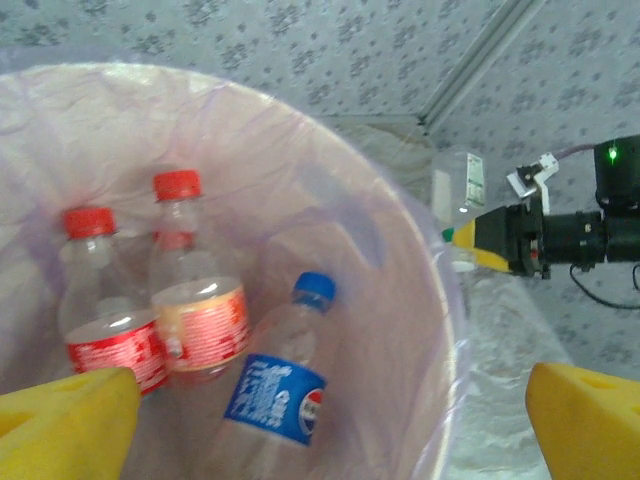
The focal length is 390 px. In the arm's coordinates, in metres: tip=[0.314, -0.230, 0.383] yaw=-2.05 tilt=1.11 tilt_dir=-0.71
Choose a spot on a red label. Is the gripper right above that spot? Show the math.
Red label: at (134, 349)
Spot straight below the gripper: (202, 463)
Offset right in the image ~ -0.055 m
Offset up in the image ~ 0.065 m
Image right, in the arm's axes = (cos(yaw), sin(yaw)) = (cos(-2.05), sin(-2.05)) = (-0.461, -0.887)
Image up, in the arm's axes = (-sin(yaw), cos(yaw)) = (0.887, -0.461)
Move = offset right * image right + offset up * image up = -0.055 * (-0.461, -0.887) + 0.065 * (0.887, -0.461) = (0.083, 0.019) m
Goal = tip + move = (0.314, -0.230) + (0.083, 0.019) = (0.397, -0.211) m
Distance to move = sqrt(0.083**2 + 0.019**2) = 0.085 m
Lined up (within 0.02 m)? 0.085 >= 0.02, so no
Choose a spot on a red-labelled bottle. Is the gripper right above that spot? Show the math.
Red-labelled bottle: at (196, 289)
Spot straight below the gripper: (202, 463)
Offset right in the image ~ -0.026 m
Offset up in the image ~ 0.096 m
Image right, in the arm's axes = (cos(yaw), sin(yaw)) = (cos(-2.05), sin(-2.05)) = (-0.461, -0.887)
Image up, in the arm's axes = (-sin(yaw), cos(yaw)) = (0.887, -0.461)
Move = offset right * image right + offset up * image up = -0.026 * (-0.461, -0.887) + 0.096 * (0.887, -0.461) = (0.097, -0.021) m
Goal = tip + move = (0.314, -0.230) + (0.097, -0.021) = (0.411, -0.251) m
Distance to move = sqrt(0.097**2 + (-0.021)**2) = 0.099 m
Lined up (within 0.02 m)? 0.099 >= 0.02, so no
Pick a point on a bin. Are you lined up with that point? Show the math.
Bin: at (298, 202)
Spot straight below the gripper: (202, 463)
Offset right in the image ~ 0.027 m
Offset up in the image ~ 0.155 m
Image right, in the arm's axes = (cos(yaw), sin(yaw)) = (cos(-2.05), sin(-2.05)) = (-0.461, -0.887)
Image up, in the arm's axes = (-sin(yaw), cos(yaw)) = (0.887, -0.461)
Move = offset right * image right + offset up * image up = 0.027 * (-0.461, -0.887) + 0.155 * (0.887, -0.461) = (0.125, -0.095) m
Goal = tip + move = (0.314, -0.230) + (0.125, -0.095) = (0.439, -0.325) m
Distance to move = sqrt(0.125**2 + (-0.095)**2) = 0.157 m
Lined up (within 0.02 m)? 0.157 >= 0.02, so no
